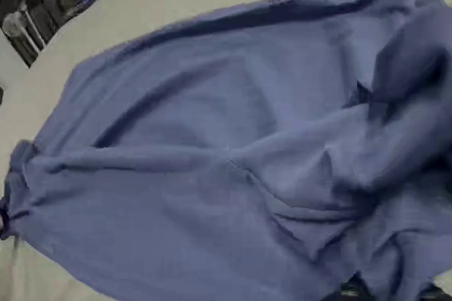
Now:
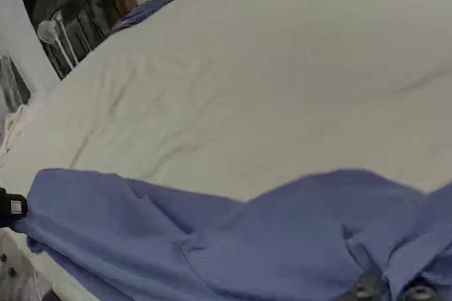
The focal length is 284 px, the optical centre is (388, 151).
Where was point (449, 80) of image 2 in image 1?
out of view
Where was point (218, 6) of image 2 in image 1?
out of view
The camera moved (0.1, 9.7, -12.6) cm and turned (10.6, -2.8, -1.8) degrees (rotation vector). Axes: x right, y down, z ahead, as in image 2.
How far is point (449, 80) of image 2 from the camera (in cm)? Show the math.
Same point in image 1: out of view, so can't triangulate
Estimated depth ≈ 32.9 cm
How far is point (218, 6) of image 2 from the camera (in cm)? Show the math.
Same point in image 1: out of view, so can't triangulate
Estimated depth ≈ 69.6 cm
